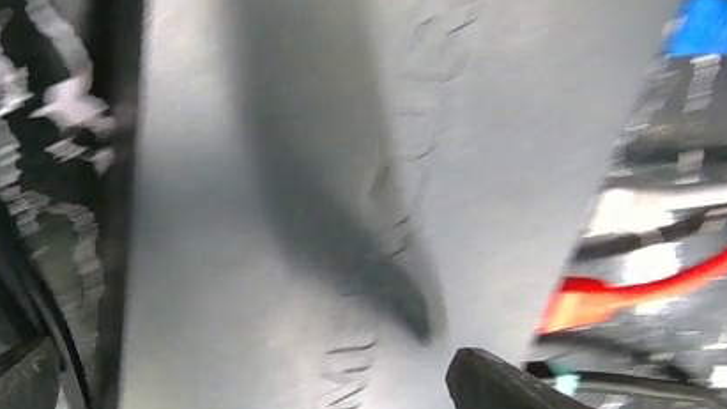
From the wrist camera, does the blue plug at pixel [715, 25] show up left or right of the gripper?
Right.

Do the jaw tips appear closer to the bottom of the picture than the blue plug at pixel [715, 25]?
Yes.

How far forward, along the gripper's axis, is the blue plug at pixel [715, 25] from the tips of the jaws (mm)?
53 millimetres.

